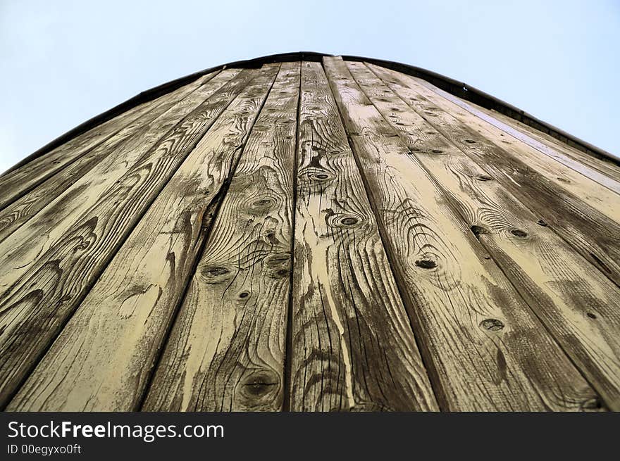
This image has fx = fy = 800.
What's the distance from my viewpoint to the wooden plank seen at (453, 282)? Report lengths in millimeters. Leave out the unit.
1802
